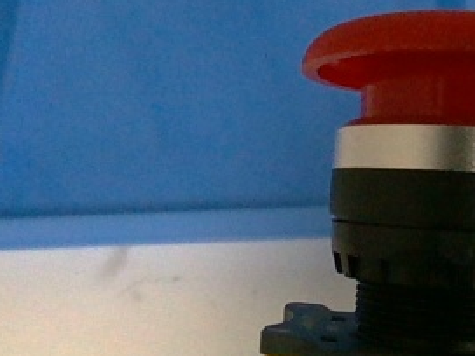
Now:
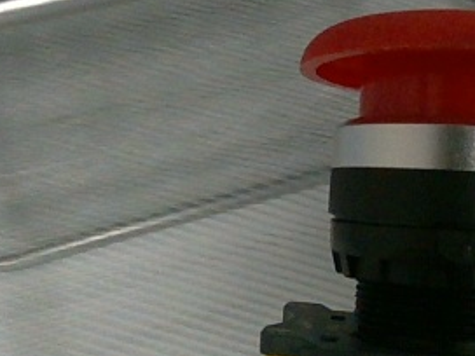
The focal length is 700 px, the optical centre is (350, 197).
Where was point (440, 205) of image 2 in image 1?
moved
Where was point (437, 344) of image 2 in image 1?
on the gripper
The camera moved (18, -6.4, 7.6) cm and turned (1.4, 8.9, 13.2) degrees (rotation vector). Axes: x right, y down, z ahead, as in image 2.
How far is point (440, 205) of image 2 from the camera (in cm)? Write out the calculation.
In image 1: it moved, so can't triangulate
Depth ~ 7.7 cm
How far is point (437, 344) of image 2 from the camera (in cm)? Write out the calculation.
In image 1: it moves with the camera, so can't triangulate
Depth ~ 7.8 cm
